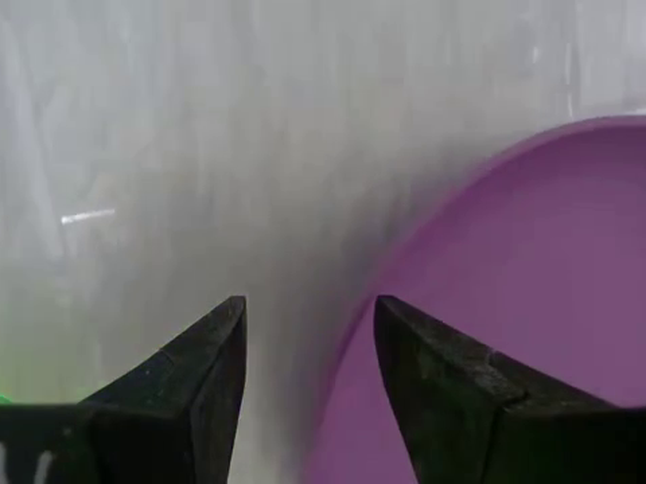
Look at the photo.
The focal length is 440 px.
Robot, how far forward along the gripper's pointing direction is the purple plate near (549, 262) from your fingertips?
3.1cm

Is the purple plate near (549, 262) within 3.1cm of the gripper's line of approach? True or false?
False

